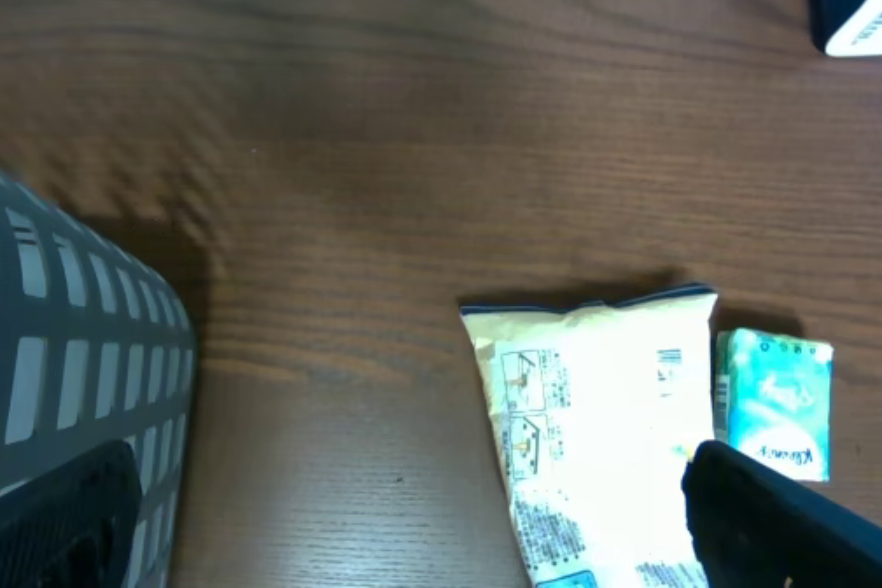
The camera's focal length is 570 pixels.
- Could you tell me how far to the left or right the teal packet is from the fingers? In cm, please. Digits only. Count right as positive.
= 19.4
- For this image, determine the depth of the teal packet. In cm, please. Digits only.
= 29.7
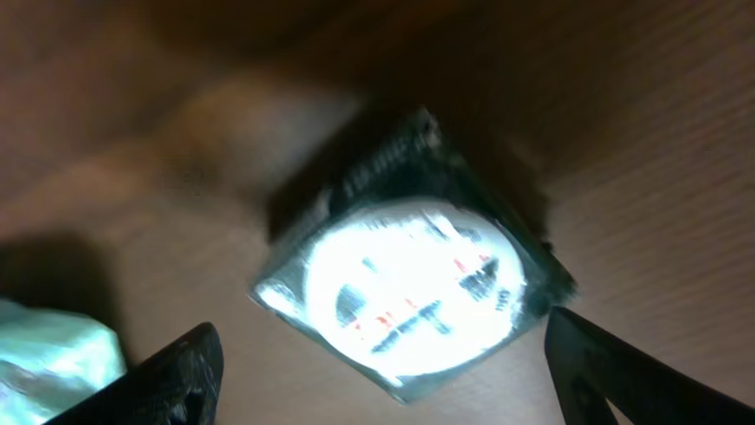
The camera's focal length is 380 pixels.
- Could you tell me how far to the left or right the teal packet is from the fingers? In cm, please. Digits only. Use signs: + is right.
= 1.0
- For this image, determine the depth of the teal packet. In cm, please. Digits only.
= 9.5
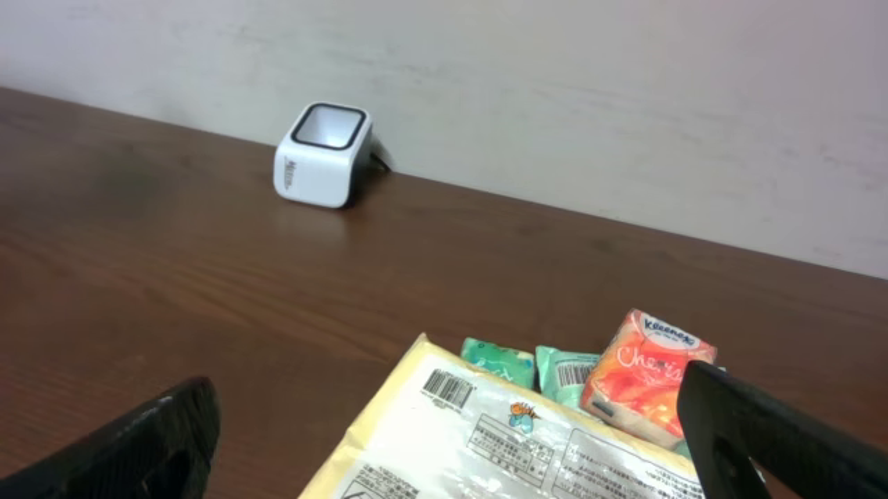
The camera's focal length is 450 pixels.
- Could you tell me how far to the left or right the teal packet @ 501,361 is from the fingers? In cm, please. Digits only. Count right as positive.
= 4.0
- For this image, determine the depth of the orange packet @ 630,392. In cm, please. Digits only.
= 24.1
